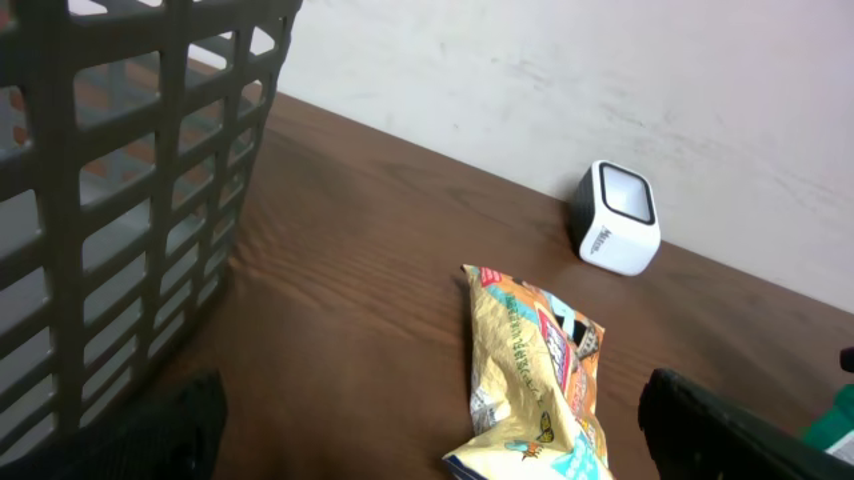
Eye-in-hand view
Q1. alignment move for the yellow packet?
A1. right: 2.2 inches / down: 4.5 inches

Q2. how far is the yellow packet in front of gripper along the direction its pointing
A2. 3.2 inches

